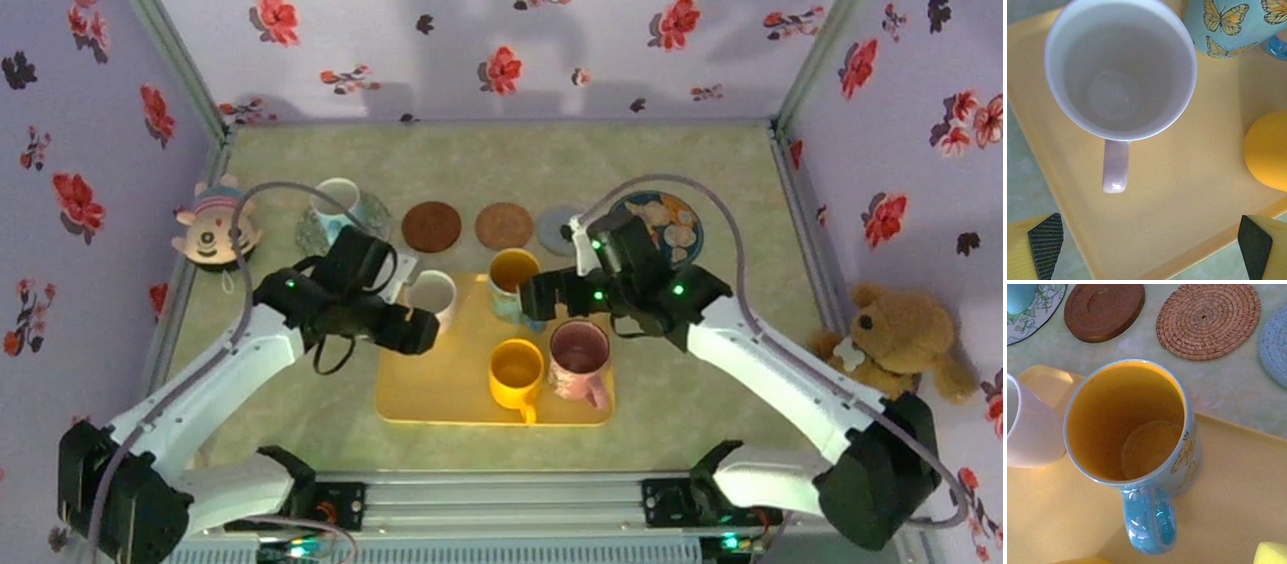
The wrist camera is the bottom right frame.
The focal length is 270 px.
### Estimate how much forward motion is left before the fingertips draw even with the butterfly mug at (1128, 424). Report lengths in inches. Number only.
7.2

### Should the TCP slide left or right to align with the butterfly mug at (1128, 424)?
right

